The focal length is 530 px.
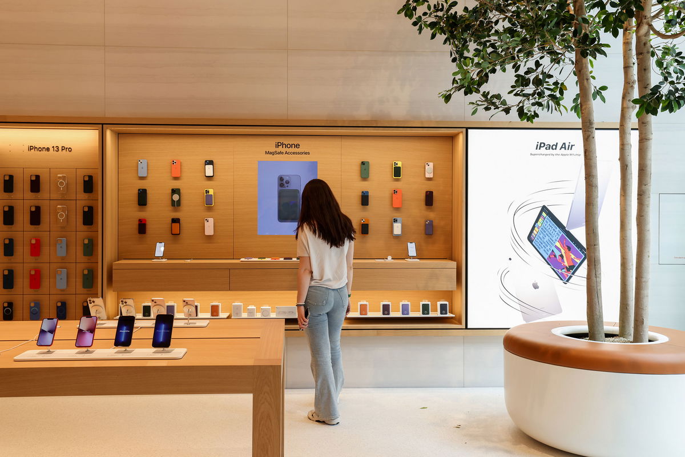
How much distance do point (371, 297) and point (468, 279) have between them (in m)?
0.87

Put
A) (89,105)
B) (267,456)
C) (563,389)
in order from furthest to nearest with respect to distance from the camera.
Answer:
(89,105) > (563,389) > (267,456)

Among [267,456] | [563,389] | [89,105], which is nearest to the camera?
[267,456]

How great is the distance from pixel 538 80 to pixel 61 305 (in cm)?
408

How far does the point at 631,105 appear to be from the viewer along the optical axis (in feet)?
10.3

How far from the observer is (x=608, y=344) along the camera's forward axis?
112 inches

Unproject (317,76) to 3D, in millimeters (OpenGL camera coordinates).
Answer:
(-210, 1256, -4352)

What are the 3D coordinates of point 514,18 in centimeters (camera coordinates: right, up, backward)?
(104, 128, -320)

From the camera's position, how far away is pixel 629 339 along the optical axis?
10.4 feet

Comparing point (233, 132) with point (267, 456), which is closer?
point (267, 456)

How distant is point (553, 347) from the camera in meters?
2.88

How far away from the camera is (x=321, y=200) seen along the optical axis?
10.9 ft

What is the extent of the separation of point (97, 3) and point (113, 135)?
41.5 inches

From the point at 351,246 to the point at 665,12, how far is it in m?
2.19

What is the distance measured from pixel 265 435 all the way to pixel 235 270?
2327 millimetres

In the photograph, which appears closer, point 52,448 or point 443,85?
point 52,448

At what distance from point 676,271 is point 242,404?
12.4 ft

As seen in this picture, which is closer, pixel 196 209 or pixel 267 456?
pixel 267 456

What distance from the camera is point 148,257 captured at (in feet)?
14.7

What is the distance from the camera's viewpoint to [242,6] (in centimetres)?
432

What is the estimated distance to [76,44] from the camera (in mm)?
4242

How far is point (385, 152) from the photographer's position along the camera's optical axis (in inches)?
181

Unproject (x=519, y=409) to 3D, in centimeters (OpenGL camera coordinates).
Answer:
(104, -106, -307)
